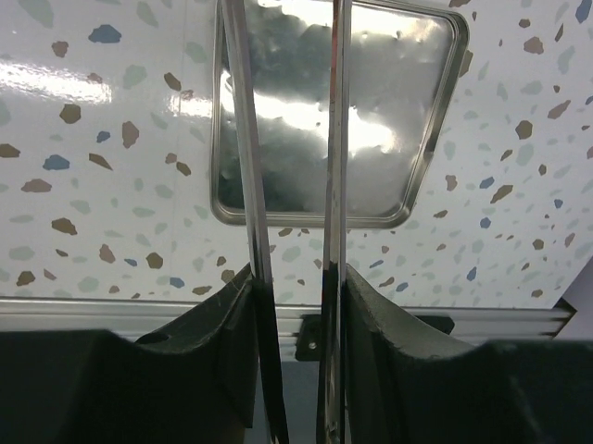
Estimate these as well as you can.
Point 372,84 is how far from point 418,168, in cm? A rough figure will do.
9 cm
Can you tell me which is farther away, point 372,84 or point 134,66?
point 372,84
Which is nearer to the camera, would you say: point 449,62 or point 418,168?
point 449,62
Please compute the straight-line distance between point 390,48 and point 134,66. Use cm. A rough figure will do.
19 cm
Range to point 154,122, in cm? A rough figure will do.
27 cm
